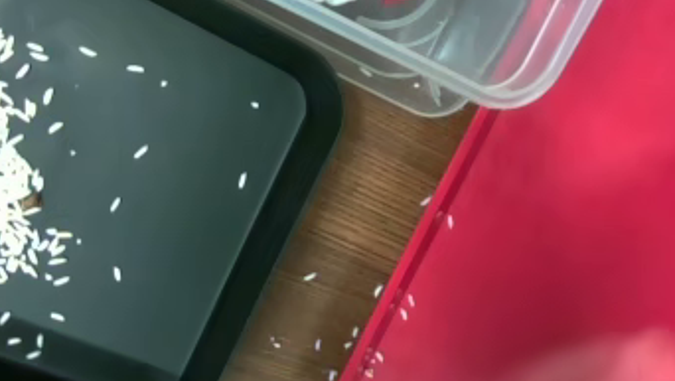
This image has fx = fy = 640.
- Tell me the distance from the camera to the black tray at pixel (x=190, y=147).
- Roughly 279 millimetres.
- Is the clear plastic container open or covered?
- The clear plastic container is open at the top.
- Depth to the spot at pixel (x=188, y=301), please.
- Roughly 291 millimetres.
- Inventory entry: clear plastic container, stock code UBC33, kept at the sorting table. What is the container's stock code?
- UBC33
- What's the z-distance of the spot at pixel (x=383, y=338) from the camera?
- Roughly 310 millimetres.
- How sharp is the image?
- The image is somewhat soft and low in resolution, with a blurry patch at the lower right.
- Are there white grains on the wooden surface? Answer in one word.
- Yes
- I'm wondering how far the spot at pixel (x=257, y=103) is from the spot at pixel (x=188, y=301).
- Roughly 93 millimetres.
